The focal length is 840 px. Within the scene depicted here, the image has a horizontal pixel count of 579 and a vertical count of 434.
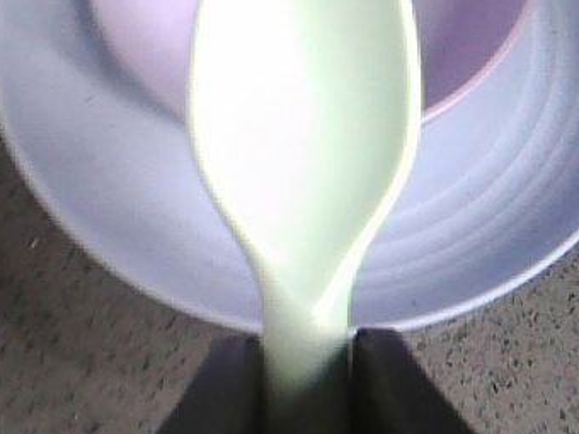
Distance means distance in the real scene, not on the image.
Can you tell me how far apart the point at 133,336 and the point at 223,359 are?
0.175 m

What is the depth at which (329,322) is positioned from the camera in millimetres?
119

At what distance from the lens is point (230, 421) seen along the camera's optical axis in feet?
0.301

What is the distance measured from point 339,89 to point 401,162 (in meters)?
0.014

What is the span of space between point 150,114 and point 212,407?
0.673ft

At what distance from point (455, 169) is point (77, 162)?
0.124 metres

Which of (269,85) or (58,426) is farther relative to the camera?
(58,426)

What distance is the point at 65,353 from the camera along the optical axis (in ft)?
0.906

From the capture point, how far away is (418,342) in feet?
0.886

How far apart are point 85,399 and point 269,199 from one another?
0.556 feet

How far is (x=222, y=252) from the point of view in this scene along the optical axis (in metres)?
0.271

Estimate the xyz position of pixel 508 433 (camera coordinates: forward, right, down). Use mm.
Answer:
(263, 68, 67)

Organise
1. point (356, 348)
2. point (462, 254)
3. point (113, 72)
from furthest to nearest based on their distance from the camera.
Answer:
1. point (113, 72)
2. point (462, 254)
3. point (356, 348)

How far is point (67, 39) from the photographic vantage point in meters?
0.291

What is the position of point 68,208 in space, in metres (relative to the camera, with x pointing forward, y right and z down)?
(0.267, -0.070, -0.003)

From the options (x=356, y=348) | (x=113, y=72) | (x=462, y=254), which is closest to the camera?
(x=356, y=348)

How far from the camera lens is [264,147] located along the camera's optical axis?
0.416ft

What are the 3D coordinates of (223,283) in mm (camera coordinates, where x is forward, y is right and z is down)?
(262, -20, 21)

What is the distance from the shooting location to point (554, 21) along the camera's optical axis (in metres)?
0.288

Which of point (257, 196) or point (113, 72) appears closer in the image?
point (257, 196)

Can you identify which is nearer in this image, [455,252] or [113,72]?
[455,252]

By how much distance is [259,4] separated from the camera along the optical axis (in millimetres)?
124
